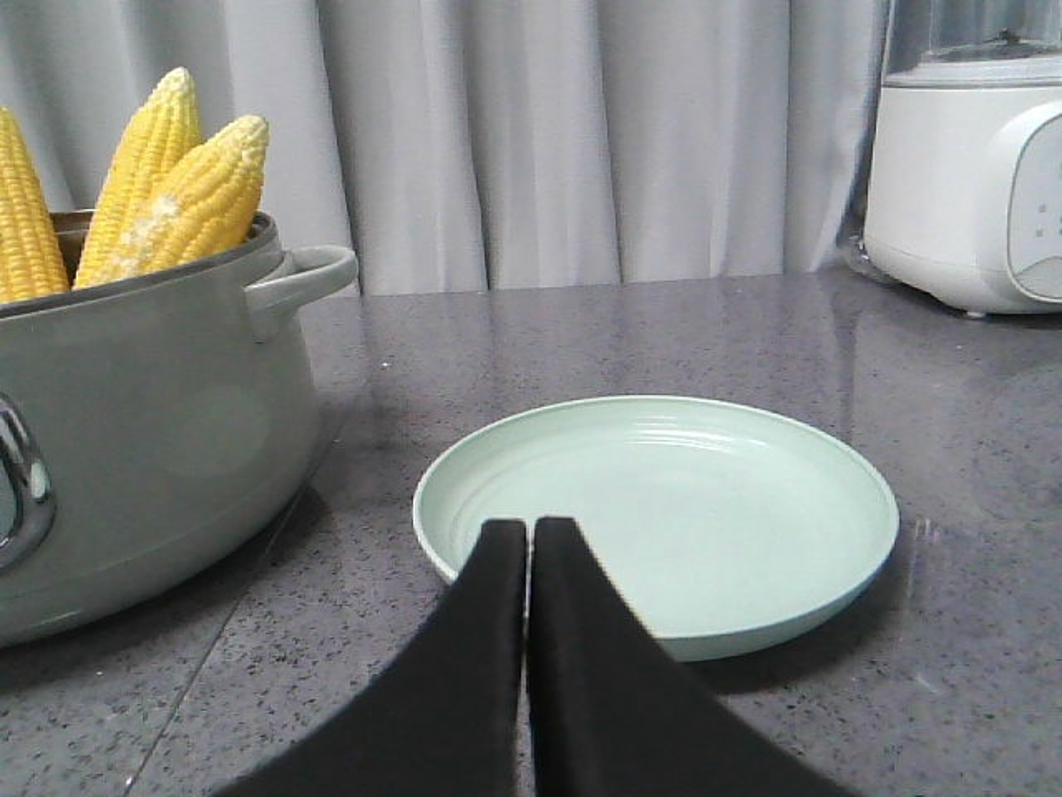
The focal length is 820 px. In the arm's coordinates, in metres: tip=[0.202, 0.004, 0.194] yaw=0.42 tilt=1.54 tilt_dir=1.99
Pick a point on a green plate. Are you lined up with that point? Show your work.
Green plate: at (697, 500)
Where the gripper would land if lowered vertically: below the image
Offset right in the image ≈ 0.074 m
Offset up in the image ≈ 0.223 m
Image right, in the arm's axes = (cos(yaw), sin(yaw)) = (cos(0.42), sin(0.42)) = (0.913, 0.408)
Image up, in the arm's axes = (-sin(yaw), cos(yaw)) = (-0.408, 0.913)
Move = offset right * image right + offset up * image up = 0.074 * (0.913, 0.408) + 0.223 * (-0.408, 0.913) = (-0.023, 0.234) m
New position = tip + move = (0.202, 0.004) + (-0.023, 0.234) = (0.179, 0.238) m
Distance to move = sqrt((-0.023)^2 + 0.234^2) = 0.235 m
Lined up (within 0.02 m)? 0.235 >= 0.02, so no
